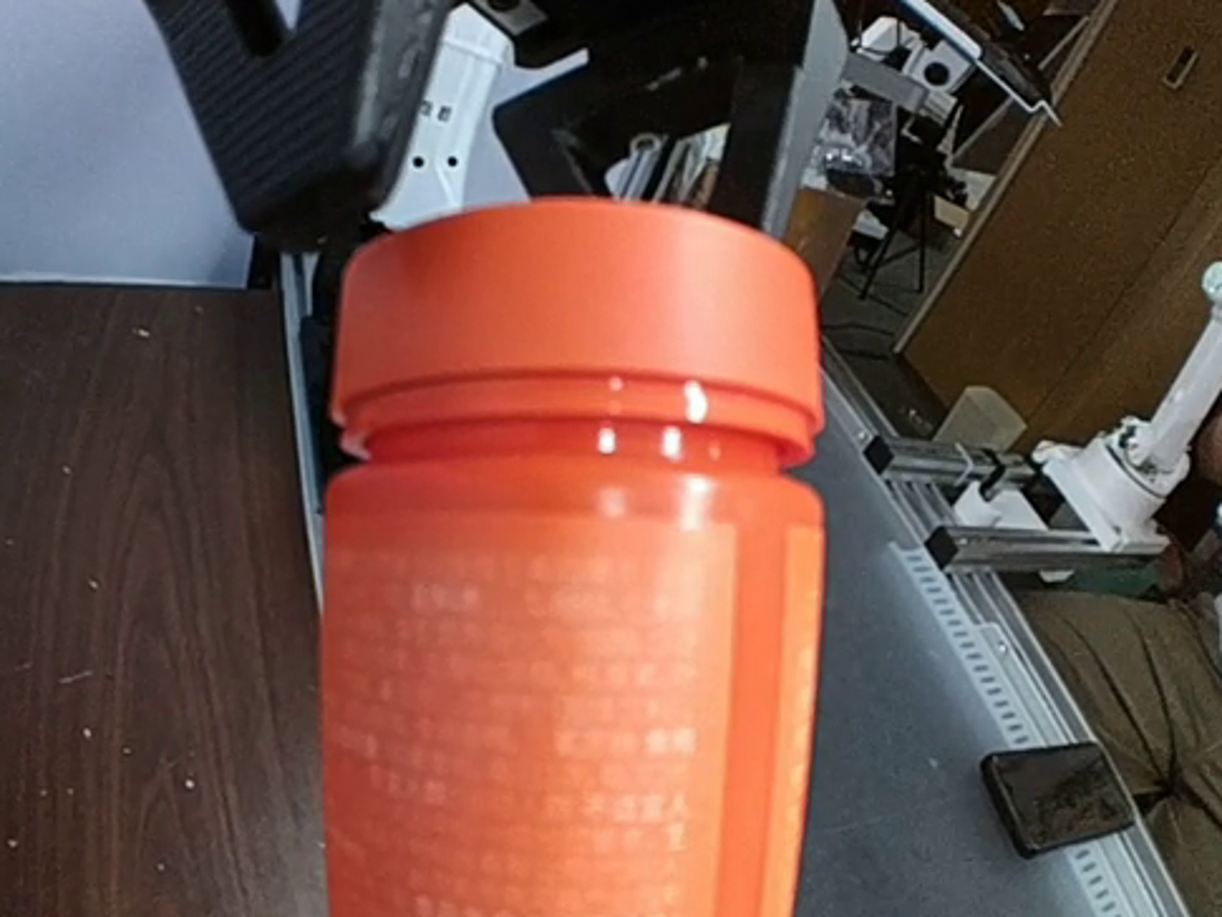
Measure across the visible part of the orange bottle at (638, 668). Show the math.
Real span ~ 4.4 cm
Opposite edges: (326, 668), (815, 668)
Span in pixels = 815 - 326 = 489 px
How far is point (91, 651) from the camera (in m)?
0.377
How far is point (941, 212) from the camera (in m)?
3.456
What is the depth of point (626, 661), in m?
0.064
